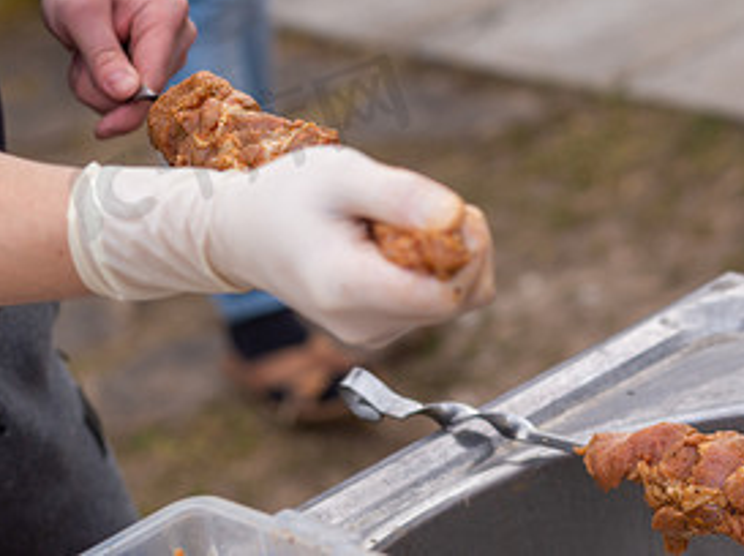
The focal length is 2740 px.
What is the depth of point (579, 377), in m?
1.410
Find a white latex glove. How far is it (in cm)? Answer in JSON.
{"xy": [276, 241], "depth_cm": 105.2}
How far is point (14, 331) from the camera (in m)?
1.502
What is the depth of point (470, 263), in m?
1.044
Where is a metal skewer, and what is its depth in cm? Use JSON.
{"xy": [442, 415], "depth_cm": 135.4}
